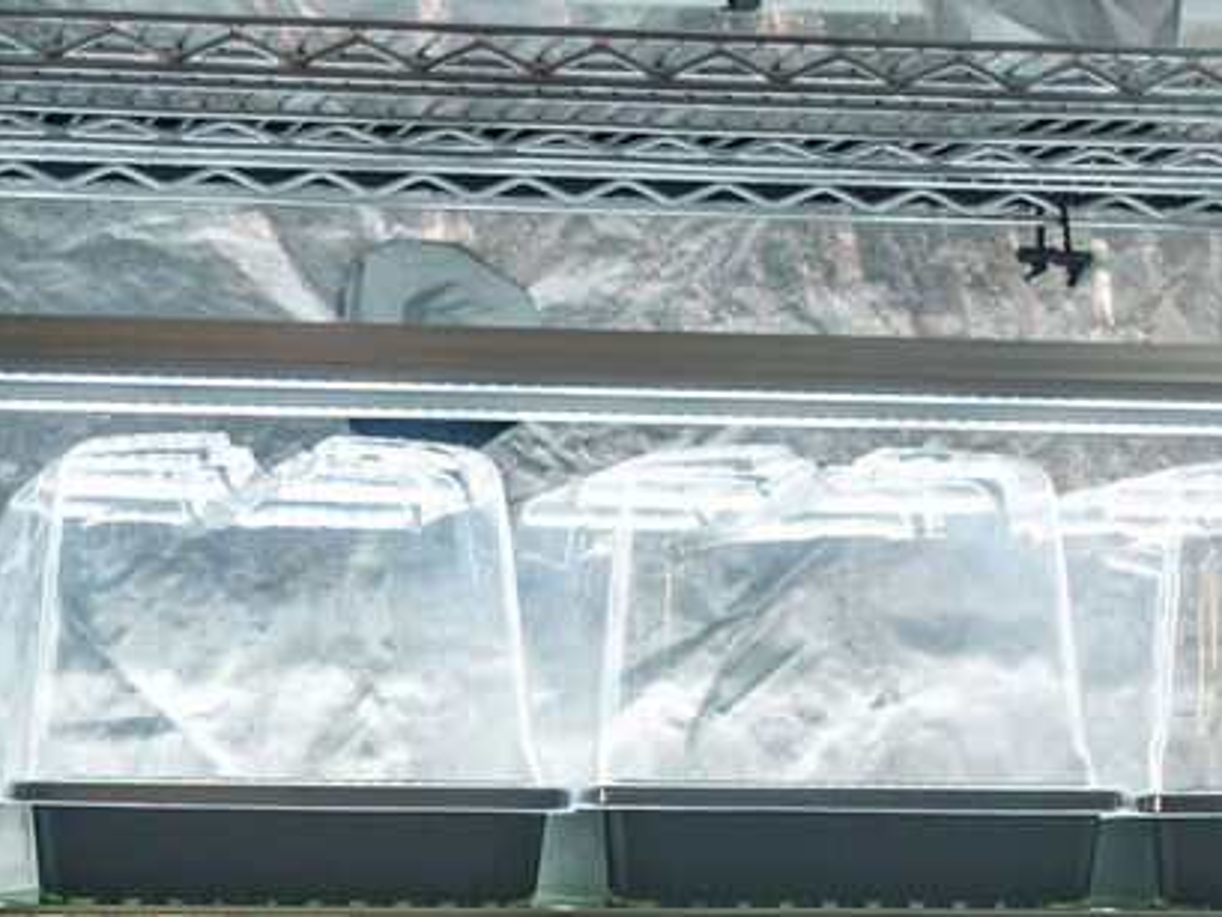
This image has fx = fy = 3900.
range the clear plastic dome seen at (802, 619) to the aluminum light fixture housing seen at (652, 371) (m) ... 0.15
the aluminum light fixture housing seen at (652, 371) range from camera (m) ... 2.01
